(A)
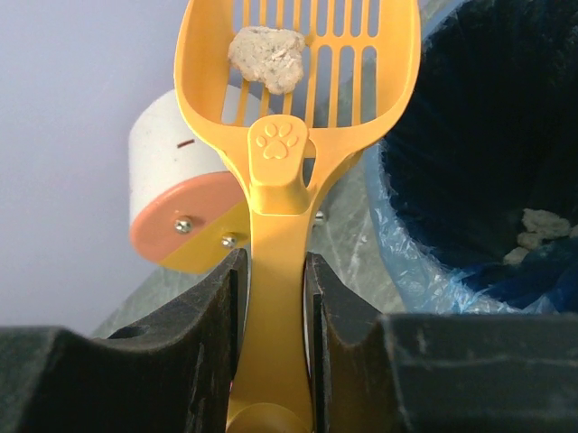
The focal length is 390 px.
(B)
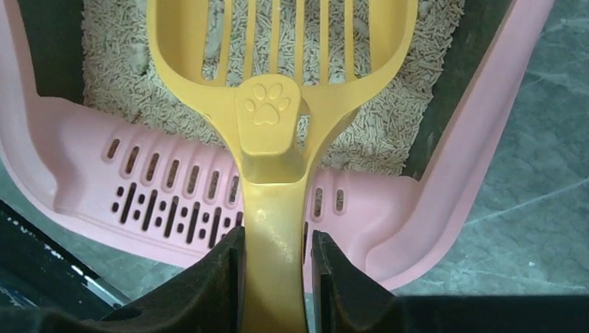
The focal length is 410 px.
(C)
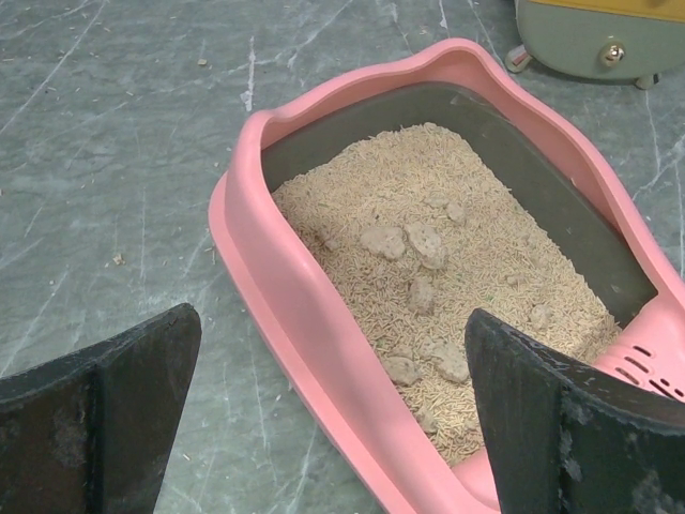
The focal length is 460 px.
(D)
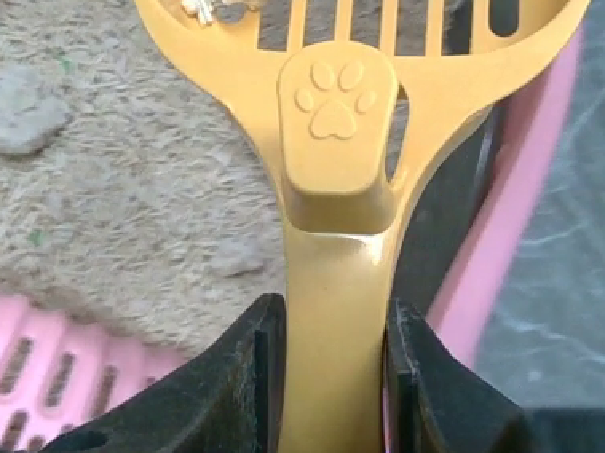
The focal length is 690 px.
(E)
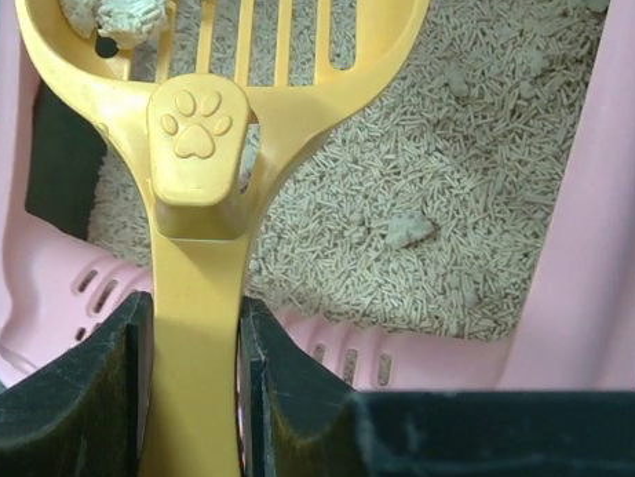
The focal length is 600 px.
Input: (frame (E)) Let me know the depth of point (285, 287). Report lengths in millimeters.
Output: 289mm
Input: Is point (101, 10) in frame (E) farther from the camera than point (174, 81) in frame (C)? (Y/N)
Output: N
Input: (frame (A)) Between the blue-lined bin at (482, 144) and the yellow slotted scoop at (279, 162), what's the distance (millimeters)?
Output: 276mm
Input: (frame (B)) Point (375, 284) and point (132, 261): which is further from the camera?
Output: Point (132, 261)
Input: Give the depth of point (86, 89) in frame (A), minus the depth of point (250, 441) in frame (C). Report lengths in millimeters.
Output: 185mm
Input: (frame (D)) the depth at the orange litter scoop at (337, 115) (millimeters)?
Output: 113mm
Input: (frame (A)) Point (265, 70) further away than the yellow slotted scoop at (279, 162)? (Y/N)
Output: Y
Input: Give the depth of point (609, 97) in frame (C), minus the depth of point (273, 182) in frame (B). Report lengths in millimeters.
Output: 381mm
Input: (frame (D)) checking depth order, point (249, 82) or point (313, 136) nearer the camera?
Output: Point (313, 136)
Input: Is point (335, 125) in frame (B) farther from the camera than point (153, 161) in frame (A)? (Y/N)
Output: N
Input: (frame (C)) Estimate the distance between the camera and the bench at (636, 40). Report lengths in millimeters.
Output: 446mm
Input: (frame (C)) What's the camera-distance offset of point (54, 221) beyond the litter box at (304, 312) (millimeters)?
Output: 119mm
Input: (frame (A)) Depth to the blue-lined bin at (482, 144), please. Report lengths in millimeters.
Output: 336mm
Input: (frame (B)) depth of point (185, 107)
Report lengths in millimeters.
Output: 275mm
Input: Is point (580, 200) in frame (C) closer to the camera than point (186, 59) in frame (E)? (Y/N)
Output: N
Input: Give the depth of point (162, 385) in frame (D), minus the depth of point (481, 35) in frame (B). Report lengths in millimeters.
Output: -114mm
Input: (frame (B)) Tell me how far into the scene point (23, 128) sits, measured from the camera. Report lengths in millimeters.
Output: 212mm
